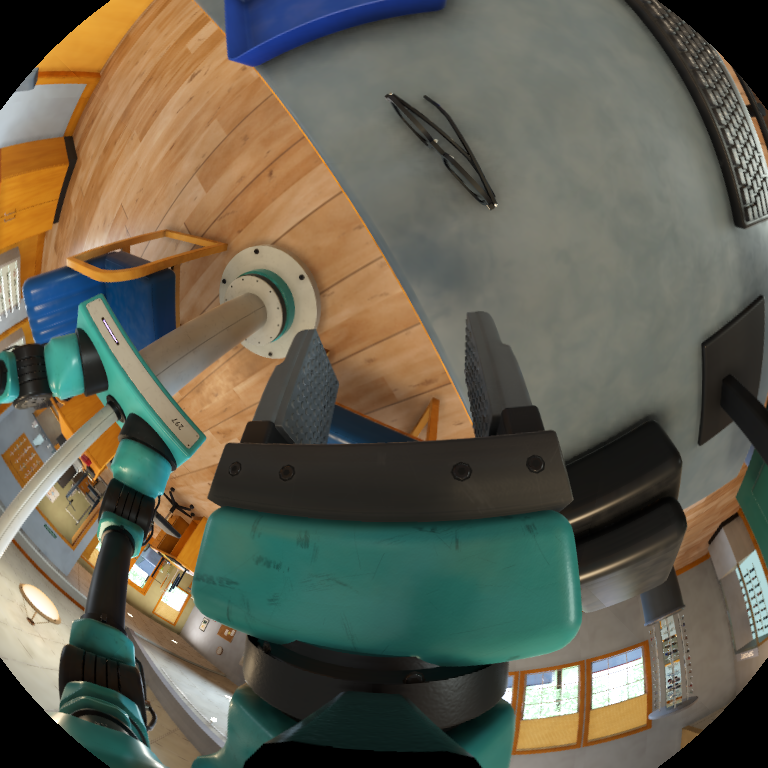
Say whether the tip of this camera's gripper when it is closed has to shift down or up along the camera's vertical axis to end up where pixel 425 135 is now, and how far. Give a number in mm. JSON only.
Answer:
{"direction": "up", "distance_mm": 179}

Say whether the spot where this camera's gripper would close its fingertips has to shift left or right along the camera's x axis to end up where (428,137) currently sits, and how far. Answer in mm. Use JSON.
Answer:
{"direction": "right", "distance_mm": 30}

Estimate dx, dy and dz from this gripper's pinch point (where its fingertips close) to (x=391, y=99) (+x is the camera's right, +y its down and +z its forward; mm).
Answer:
(1, -211, 14)

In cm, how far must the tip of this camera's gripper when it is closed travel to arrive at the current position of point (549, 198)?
22.7

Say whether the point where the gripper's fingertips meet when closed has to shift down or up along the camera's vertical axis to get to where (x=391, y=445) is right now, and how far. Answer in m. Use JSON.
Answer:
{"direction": "down", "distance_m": 0.030}

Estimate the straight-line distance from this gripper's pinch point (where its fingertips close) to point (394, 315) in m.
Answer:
1.024

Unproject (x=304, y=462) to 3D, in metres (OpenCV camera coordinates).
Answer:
(-0.020, 0.020, 0.069)

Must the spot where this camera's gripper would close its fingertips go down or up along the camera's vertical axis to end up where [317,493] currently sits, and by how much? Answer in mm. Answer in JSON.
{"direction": "down", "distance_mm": 41}

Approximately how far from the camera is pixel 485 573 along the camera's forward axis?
44mm

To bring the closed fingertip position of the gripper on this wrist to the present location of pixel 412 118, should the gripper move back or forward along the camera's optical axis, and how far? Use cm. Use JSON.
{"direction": "forward", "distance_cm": 2.2}

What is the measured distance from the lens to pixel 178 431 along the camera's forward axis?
52.3 cm

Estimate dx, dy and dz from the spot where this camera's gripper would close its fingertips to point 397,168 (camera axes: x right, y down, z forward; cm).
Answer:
(0.7, -18.5, 8.1)

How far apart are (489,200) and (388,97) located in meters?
0.123

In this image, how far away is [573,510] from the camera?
0.279 m

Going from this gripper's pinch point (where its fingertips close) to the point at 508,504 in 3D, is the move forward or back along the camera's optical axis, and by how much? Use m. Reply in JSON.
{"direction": "back", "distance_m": 0.078}

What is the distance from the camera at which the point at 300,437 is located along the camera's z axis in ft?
0.330

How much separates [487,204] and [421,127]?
83mm

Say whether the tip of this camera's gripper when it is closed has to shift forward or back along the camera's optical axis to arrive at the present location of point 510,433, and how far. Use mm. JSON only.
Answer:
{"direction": "back", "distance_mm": 60}

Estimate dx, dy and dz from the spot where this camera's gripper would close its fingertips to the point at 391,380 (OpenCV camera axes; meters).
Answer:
(0.029, -0.001, 1.154)
